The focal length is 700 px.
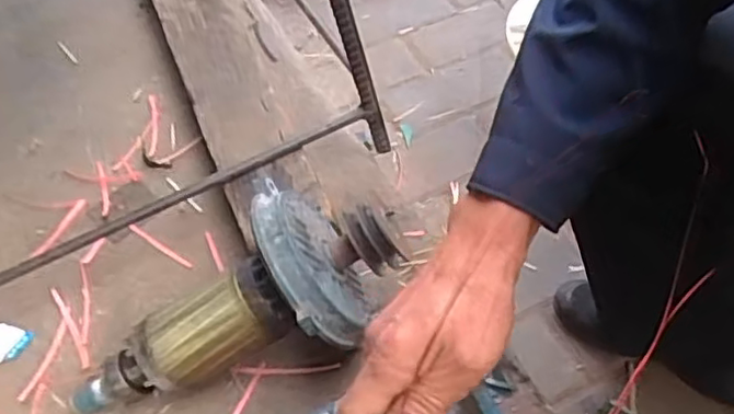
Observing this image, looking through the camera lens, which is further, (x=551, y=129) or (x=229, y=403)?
(x=229, y=403)

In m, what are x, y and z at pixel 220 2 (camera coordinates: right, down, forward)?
(-0.196, -0.280, 1.037)

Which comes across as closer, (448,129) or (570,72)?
(570,72)

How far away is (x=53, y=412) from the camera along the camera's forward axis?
754 millimetres

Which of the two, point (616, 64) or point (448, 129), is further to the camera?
point (448, 129)

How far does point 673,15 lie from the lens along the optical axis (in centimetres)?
37.5

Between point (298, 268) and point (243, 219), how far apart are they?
0.648 ft

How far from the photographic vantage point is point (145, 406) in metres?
0.723

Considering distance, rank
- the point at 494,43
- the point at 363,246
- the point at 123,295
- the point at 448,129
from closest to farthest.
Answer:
the point at 363,246, the point at 123,295, the point at 448,129, the point at 494,43

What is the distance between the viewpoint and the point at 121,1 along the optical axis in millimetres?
1247

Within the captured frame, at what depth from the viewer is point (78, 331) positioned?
2.642 feet

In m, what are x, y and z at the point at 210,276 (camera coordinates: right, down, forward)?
(-0.171, 0.080, 0.811)

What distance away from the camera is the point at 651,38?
1.249 feet

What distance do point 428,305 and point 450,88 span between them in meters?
0.882

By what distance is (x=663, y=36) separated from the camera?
382 mm

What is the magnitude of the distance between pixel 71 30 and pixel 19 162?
263 mm

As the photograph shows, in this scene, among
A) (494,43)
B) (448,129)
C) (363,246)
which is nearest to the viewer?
(363,246)

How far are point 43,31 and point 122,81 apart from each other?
218mm

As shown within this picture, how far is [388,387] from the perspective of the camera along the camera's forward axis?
1.224 feet

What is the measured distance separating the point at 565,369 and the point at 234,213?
44.4cm

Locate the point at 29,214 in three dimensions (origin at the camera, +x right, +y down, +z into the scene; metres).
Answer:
(-0.412, 0.013, 0.940)

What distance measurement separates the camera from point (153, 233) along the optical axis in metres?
0.853

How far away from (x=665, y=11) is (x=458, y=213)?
0.161 metres
